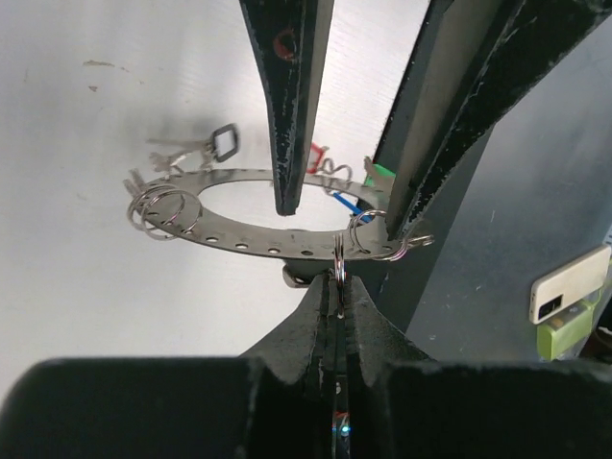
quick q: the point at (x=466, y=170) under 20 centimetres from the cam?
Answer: No
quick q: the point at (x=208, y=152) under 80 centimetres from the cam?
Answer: Yes
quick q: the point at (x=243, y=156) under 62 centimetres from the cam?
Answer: Yes
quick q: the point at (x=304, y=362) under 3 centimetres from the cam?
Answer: No
